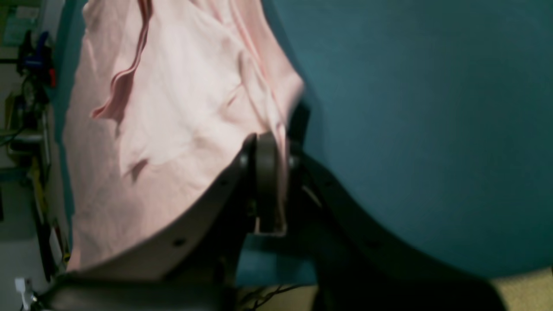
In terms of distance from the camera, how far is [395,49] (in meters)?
0.120

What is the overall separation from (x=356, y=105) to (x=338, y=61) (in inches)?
1.14

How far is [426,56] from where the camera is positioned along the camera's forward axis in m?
0.111

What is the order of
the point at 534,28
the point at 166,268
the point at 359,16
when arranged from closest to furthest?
the point at 166,268
the point at 534,28
the point at 359,16

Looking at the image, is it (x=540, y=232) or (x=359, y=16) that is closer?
(x=540, y=232)

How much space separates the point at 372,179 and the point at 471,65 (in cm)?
6.7

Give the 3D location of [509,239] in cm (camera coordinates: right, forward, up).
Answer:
(9.5, 9.6, -3.5)

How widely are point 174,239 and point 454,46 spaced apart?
0.133 meters

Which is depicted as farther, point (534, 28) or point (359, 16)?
point (359, 16)

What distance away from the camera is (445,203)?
4.30 inches

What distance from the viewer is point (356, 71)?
0.133 m

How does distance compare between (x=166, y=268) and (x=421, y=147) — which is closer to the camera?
(x=166, y=268)

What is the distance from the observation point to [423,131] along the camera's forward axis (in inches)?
4.47

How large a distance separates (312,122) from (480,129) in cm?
8.3

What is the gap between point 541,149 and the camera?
89 millimetres

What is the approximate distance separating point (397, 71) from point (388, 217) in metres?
0.075

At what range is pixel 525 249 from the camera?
93 mm

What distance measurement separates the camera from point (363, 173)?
132mm

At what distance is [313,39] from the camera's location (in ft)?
0.488

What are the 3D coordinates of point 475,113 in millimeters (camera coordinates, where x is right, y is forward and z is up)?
(85, 101, 18)

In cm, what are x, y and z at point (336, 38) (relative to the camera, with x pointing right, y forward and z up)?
(3.5, 13.9, 6.9)

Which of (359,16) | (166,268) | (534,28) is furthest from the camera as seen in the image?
(359,16)

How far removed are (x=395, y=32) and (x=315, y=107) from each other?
0.057 metres
